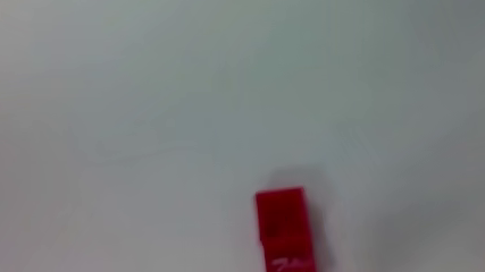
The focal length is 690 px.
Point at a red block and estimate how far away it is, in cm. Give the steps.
Location: (285, 232)
Edges: (265, 254), (312, 247)
Size in the image = sqrt((312 - 265)^2 + (254 - 247)^2) = 48 px
Real size ≈ 1.5 cm
Distance from the camera = focal length * real size / size in the image = 690 * 1.5 / 48 = 21.6 cm
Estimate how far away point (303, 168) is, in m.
0.222
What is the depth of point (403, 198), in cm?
21.8
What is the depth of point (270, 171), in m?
0.223
